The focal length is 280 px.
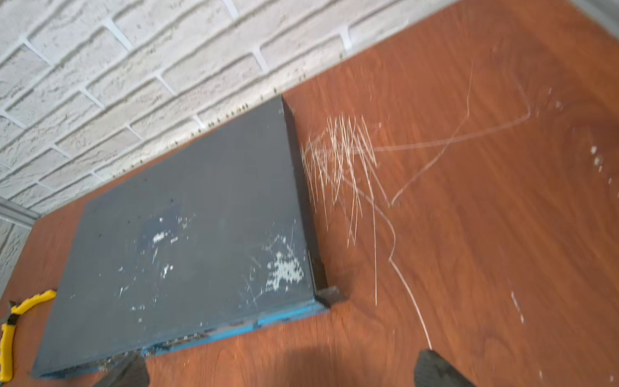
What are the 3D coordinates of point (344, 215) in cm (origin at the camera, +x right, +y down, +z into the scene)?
(4.0, 2.5, 33.9)

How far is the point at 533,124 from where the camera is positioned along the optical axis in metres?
0.311

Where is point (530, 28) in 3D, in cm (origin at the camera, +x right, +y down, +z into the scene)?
(26.5, -18.4, 37.6)

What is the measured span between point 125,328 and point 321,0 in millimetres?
504

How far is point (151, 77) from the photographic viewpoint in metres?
0.474

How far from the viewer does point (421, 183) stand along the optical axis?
0.324m

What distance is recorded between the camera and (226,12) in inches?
16.56

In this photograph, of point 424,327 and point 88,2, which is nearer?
point 424,327

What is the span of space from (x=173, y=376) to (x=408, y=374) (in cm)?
27.1

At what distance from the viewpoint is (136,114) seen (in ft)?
1.708

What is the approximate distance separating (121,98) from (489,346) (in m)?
0.623

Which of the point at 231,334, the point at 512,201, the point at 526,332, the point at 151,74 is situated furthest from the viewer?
the point at 151,74

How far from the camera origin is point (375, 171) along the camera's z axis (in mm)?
355

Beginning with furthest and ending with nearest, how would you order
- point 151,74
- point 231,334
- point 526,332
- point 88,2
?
point 151,74
point 88,2
point 231,334
point 526,332

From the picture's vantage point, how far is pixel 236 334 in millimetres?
308

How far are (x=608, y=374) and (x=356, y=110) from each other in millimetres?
344

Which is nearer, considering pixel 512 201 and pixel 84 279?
pixel 512 201

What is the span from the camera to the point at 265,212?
0.333 metres

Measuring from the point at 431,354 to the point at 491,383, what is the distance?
181 mm

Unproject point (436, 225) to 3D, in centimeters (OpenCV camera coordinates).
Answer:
(12.7, 3.1, 29.4)

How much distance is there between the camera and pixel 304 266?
10.92 inches

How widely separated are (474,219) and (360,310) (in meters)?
0.138
